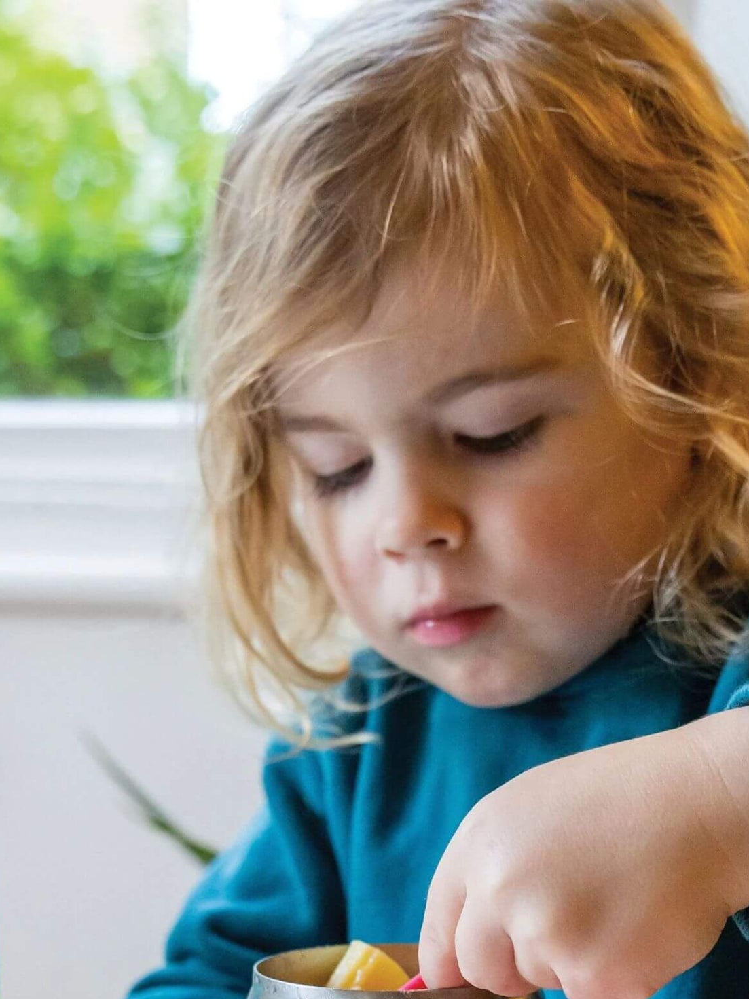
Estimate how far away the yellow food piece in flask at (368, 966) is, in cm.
53.2
